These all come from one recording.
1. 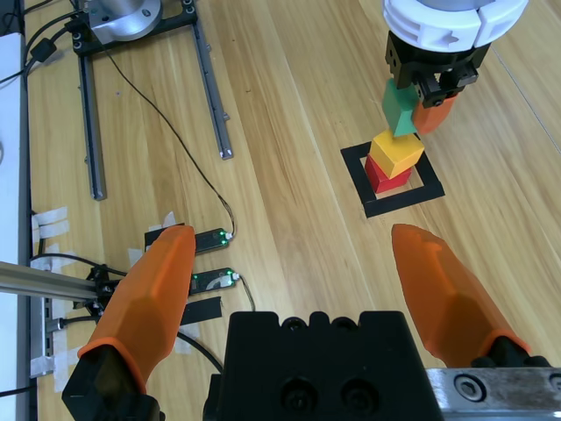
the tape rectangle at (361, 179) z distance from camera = 44.6 centimeters
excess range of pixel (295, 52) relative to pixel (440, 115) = 21.9 centimeters
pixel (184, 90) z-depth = 52.4 centimeters
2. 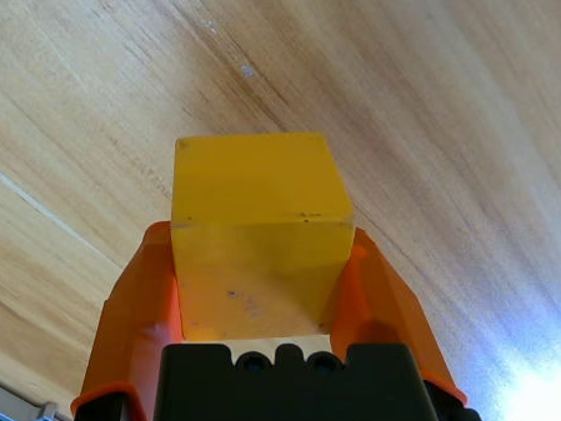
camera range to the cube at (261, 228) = 11.1 centimeters
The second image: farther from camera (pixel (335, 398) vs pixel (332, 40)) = Pixel (332, 40)
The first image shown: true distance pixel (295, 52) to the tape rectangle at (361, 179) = 23.2 centimeters
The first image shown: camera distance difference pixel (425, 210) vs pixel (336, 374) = 35.5 centimeters
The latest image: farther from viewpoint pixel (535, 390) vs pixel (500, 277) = Pixel (535, 390)
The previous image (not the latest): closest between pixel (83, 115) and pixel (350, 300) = Pixel (350, 300)
